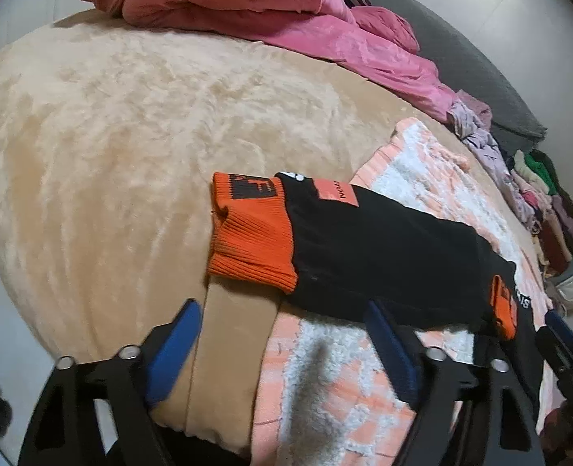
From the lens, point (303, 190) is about 188 mm away.
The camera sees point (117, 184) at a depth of 139 mm.
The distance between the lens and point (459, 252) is 250 mm.
